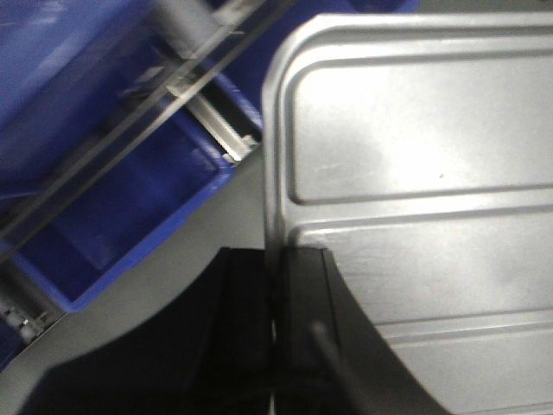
the surface at x=226, y=364 distance from viewpoint (cm): 7.4
the surface at x=283, y=293 depth from viewpoint (cm): 9.2
the surface at x=230, y=303 camera depth (cm): 8.9
the surface at x=445, y=36 depth (cm): 11.3
viewer distance to the surface at x=370, y=175 (cm): 12.5
the surface at x=211, y=271 camera range (cm): 9.8
direct distance the surface at x=330, y=139–the surface at x=370, y=175 (cm): 1.7
range to the surface at x=330, y=139 (cm): 11.9
